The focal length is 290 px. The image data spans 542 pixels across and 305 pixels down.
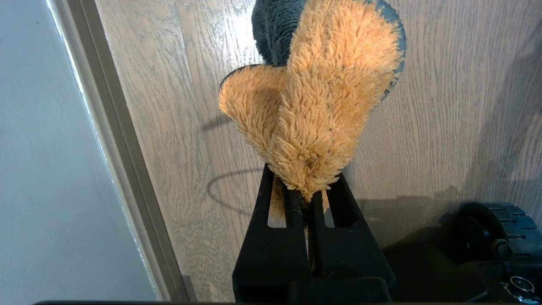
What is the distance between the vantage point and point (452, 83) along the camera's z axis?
1.439ft

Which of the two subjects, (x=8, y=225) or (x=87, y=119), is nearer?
(x=8, y=225)

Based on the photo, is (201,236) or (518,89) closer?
(518,89)

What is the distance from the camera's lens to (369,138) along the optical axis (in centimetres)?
48.3

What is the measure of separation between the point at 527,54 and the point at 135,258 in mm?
695

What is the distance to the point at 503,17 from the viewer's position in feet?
1.29

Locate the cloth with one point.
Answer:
(317, 101)

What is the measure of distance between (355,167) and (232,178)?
0.728 ft

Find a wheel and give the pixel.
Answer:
(488, 238)

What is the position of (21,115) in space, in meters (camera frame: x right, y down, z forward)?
(-0.265, -0.040, 0.304)

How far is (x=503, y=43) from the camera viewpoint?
41.0 centimetres

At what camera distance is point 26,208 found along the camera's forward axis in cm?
30.2

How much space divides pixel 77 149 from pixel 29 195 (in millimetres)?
87

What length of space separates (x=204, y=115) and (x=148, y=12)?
0.547 feet

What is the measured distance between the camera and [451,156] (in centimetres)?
48.8

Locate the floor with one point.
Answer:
(432,123)

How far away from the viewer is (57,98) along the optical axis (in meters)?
0.35

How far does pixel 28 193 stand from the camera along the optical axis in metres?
0.31

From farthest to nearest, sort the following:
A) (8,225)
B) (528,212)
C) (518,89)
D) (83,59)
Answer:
(528,212) → (518,89) → (83,59) → (8,225)

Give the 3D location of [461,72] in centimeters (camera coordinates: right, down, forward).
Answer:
(28.9, -12.2, 43.1)
